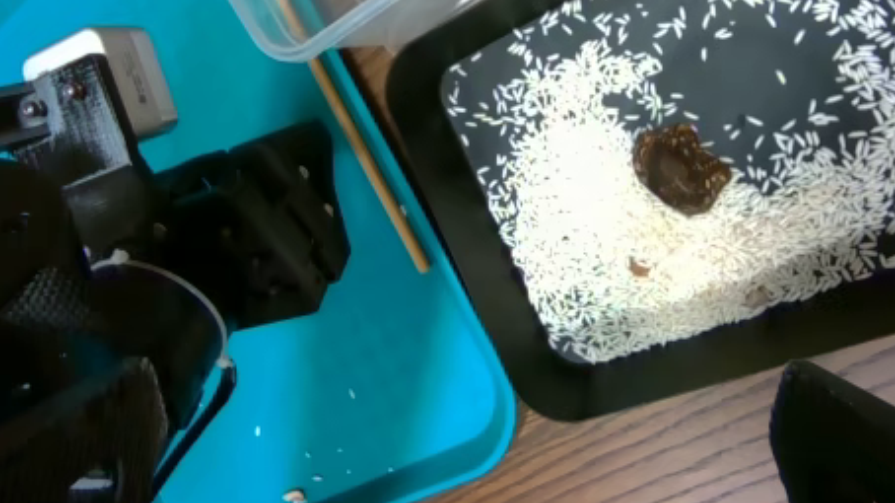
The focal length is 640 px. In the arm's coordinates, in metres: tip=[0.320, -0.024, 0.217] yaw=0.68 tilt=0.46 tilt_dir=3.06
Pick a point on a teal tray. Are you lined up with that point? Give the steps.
Teal tray: pixel (371, 407)
Spot straight below the gripper: (625, 182)
Gap right in the image ≈ -0.139 m
Gap up in the image ≈ -0.138 m
Image right, in the arm's axes = (cos(yaw), sin(yaw)) = (cos(0.68), sin(0.68)) = (0.778, 0.629)
Image up, in the arm's axes = (-sin(yaw), cos(yaw)) = (-0.629, 0.778)
Move = gap right * image right + gap up * image up = -0.139 * (0.778, 0.629) + (-0.138) * (-0.629, 0.778) = (-0.021, -0.195) m
New position = tip + move = (0.320, -0.024) + (-0.021, -0.195) = (0.299, -0.219) m
Length of the move = sqrt((-0.021)^2 + (-0.195)^2) = 0.196 m
Lined up (within 0.02 m)? 0.196 >= 0.02, so no
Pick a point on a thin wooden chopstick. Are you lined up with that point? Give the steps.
Thin wooden chopstick: pixel (383, 192)
Spot straight below the gripper: (625, 182)
Gap right in the image ≈ -0.127 m
Gap up in the image ≈ -0.012 m
Image right, in the arm's axes = (cos(yaw), sin(yaw)) = (cos(0.68), sin(0.68)) = (0.778, 0.629)
Image up, in the arm's axes = (-sin(yaw), cos(yaw)) = (-0.629, 0.778)
Move = gap right * image right + gap up * image up = -0.127 * (0.778, 0.629) + (-0.012) * (-0.629, 0.778) = (-0.091, -0.089) m
New position = tip + move = (0.320, -0.024) + (-0.091, -0.089) = (0.229, -0.113) m
Length of the move = sqrt((-0.091)^2 + (-0.089)^2) = 0.127 m
Lined up (within 0.02 m)? 0.127 >= 0.02, so no
